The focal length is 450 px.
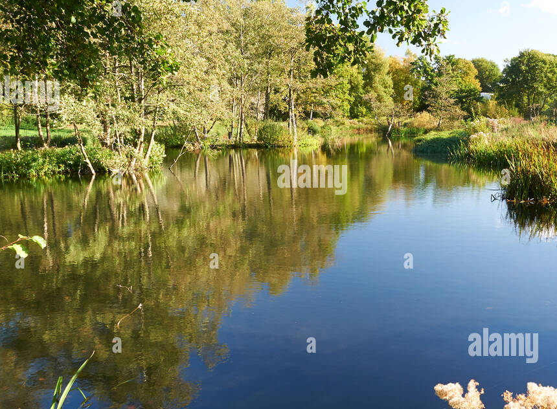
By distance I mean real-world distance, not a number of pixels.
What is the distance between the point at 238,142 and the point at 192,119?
18.9 metres

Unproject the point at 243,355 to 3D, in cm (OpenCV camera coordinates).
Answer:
(-43, 194, 576)

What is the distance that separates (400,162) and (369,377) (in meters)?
24.9

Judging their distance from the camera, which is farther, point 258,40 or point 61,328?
point 258,40

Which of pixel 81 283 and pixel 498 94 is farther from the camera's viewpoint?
pixel 498 94

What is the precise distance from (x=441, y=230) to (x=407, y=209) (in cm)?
290

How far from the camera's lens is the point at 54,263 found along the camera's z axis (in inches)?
379

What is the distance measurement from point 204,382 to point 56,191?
51.9 feet

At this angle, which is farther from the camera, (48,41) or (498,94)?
(498,94)

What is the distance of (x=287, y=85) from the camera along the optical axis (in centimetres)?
4315

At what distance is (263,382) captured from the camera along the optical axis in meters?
5.14

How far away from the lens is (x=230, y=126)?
1784 inches

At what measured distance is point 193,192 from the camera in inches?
729

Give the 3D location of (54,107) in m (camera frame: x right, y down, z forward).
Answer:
(-10.01, -4.34, 20.92)

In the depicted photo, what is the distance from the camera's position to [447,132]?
3946 cm

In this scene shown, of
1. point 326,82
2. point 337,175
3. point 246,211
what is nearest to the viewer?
point 246,211

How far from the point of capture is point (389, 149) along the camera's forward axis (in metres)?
39.4

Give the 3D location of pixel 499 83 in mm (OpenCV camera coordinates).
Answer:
(36095, -19796, 70405)

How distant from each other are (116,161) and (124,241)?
1274 cm

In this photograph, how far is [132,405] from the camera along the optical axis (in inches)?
187

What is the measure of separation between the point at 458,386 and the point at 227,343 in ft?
13.3

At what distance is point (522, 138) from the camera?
20.9 meters

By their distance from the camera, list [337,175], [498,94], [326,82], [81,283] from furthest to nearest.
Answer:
[498,94] > [326,82] > [337,175] > [81,283]
